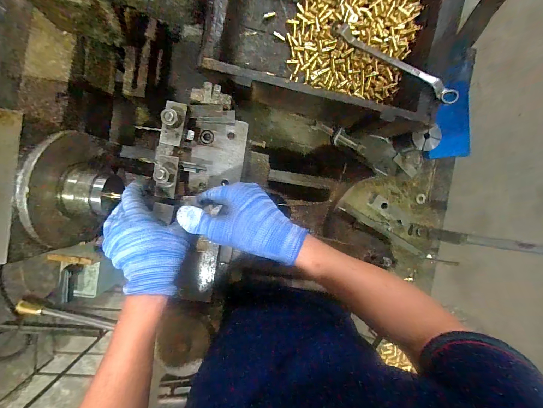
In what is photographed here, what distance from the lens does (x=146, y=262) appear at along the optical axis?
0.880ft

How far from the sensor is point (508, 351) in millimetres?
228

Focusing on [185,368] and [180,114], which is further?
[185,368]

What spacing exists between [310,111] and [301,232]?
1.207 ft

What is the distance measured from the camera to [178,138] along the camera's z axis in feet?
1.037

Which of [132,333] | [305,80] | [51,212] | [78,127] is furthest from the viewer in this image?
[305,80]

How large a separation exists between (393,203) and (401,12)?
0.368 m

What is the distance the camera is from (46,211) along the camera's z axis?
289mm

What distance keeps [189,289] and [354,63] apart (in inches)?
20.36

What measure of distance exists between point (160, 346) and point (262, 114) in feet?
1.584

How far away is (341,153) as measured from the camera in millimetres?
567

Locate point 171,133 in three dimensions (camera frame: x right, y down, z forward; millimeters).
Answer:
(-126, -89, 315)

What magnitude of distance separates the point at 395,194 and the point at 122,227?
0.415 m

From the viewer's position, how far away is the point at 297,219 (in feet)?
1.533

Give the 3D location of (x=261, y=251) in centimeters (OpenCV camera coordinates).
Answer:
(-1.0, 5.0, 26.4)

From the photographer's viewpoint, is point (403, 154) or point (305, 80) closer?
point (305, 80)

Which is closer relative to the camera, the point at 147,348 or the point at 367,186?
the point at 147,348

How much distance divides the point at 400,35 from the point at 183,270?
589mm

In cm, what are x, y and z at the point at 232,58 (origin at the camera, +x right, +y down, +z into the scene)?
(-7.9, -29.3, 50.1)

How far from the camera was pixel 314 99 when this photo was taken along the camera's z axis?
1.794 feet

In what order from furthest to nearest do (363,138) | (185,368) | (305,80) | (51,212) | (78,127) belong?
1. (363,138)
2. (305,80)
3. (78,127)
4. (185,368)
5. (51,212)

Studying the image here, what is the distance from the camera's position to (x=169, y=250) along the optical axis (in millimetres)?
280

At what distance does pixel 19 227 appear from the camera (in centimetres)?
26.4
